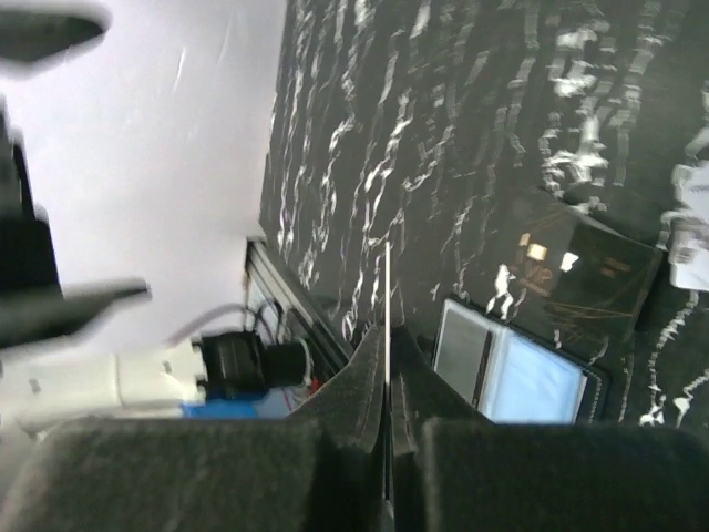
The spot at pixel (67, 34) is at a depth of 17 centimeters.
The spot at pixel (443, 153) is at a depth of 41 centimeters.
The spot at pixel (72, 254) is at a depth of 77 centimeters.
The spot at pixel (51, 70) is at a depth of 66 centimeters.
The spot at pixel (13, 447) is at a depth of 50 centimeters.
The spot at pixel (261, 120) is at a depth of 81 centimeters.
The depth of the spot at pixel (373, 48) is 51 centimeters.
